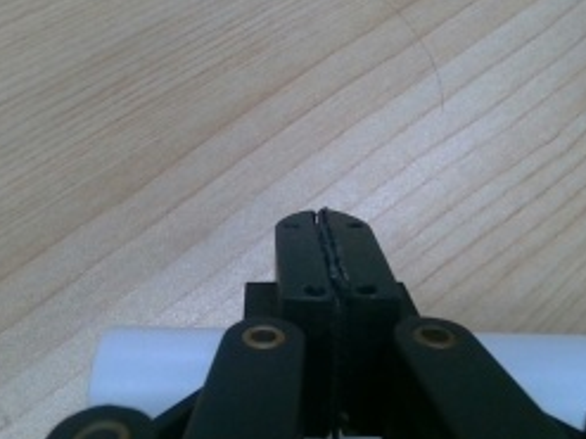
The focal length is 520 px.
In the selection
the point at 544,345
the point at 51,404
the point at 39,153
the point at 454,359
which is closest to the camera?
the point at 454,359

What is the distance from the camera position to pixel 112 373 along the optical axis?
3.29 inches

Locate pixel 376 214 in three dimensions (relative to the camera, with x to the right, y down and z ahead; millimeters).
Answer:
(21, -1, 131)

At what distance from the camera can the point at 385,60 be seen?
14.7cm

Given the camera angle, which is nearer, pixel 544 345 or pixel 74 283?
pixel 544 345

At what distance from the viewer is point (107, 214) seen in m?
0.127

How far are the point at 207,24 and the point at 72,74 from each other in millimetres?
41

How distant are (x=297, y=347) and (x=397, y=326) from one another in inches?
0.61

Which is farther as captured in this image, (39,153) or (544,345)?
(39,153)

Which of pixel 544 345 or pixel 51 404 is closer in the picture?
pixel 544 345

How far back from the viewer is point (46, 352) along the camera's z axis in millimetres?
115

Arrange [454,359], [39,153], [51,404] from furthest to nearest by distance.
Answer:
[39,153] → [51,404] → [454,359]

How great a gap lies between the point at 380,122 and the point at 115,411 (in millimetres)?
104

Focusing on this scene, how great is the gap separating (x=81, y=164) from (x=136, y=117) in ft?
0.063

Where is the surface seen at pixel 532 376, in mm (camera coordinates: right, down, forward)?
(38, 25, 83)

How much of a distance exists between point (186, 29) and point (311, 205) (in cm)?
6.4

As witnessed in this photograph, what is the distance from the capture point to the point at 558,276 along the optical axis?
0.421 ft

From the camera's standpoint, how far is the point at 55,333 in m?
0.116

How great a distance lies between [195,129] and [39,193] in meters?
0.044

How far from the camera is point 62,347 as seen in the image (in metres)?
0.115

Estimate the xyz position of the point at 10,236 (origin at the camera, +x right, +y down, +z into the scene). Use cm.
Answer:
(-7.0, 0.4, 12.3)

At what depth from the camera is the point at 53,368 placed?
113mm

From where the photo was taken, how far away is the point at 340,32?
0.489 feet
